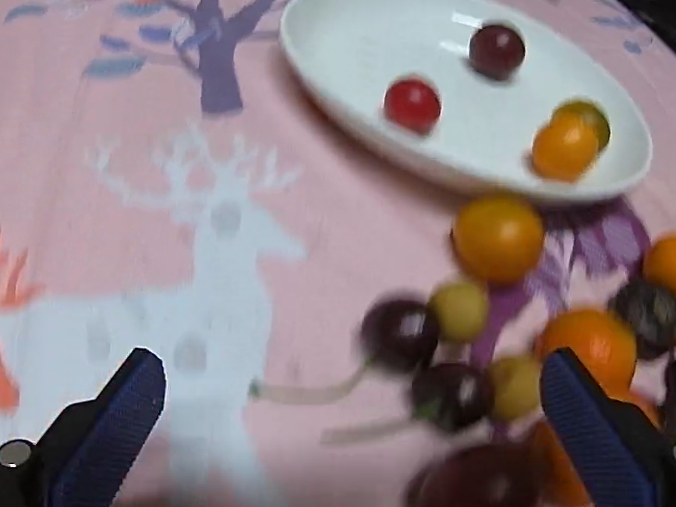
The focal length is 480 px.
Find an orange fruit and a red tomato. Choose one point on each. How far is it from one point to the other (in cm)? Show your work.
Orange fruit: at (565, 149), depth ~ 23.9 cm
Red tomato: at (411, 104), depth ~ 24.3 cm
Offset in the image plane ~ 8.7 cm
Depth offset = 24.3 - 23.9 = 0.4 cm
Distance = sqrt(offset in the image plane**2 + depth offset**2) = sqrt(8.7**2 + 0.4**2) = 8.7 cm
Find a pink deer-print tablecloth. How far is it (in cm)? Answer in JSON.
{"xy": [125, 257], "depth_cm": 18.2}
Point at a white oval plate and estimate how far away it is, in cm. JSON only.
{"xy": [359, 38], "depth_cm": 32.7}
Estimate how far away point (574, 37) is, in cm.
45.3
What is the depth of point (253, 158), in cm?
23.3
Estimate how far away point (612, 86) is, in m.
0.324
